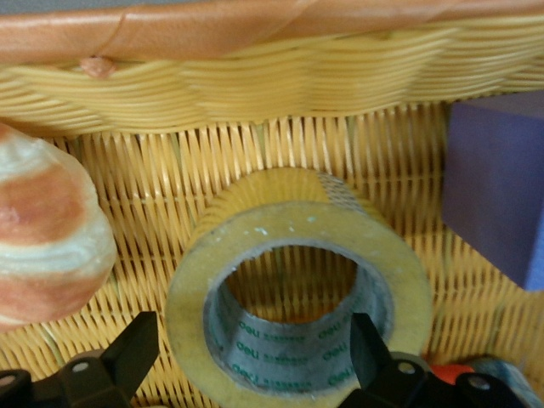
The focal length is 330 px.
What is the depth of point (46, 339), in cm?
19.5
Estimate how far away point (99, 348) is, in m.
0.20
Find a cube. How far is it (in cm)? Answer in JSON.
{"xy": [501, 179], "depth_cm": 12.3}
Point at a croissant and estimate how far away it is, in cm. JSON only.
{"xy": [42, 229], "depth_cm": 12.2}
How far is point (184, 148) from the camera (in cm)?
15.7
